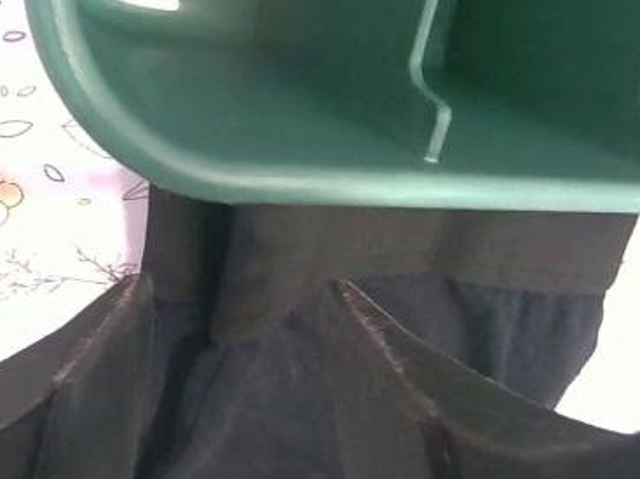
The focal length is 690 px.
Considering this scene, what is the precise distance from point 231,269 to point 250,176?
0.335ft

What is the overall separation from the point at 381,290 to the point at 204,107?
0.393ft

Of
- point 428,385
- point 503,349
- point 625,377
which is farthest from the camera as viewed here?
point 625,377

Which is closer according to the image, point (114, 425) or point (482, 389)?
point (482, 389)

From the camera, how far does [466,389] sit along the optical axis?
0.090 meters

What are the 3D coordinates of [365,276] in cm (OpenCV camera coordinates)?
(1.3, 1.1, 21.1)

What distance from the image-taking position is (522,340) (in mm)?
242

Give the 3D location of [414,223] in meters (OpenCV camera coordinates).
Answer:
(0.028, -0.005, 0.211)

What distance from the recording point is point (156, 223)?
7.04 inches

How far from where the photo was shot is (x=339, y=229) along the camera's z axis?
0.200 m

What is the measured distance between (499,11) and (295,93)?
0.246ft

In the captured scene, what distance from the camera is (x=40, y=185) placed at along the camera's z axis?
16.0 cm

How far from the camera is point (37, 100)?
15.1 centimetres

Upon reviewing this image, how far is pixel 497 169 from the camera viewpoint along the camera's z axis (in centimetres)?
11.5

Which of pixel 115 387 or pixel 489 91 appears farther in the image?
pixel 489 91

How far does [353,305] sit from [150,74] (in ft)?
0.181

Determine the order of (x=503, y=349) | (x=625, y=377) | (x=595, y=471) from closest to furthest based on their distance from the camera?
(x=595, y=471), (x=503, y=349), (x=625, y=377)

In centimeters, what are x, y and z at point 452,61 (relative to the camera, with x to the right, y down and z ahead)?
(3.6, -4.9, 19.3)

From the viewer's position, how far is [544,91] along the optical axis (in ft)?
0.539

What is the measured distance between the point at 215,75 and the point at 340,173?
45mm

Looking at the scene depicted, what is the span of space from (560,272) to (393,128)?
141mm

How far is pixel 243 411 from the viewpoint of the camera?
0.214 meters

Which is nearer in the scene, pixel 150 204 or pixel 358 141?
pixel 358 141
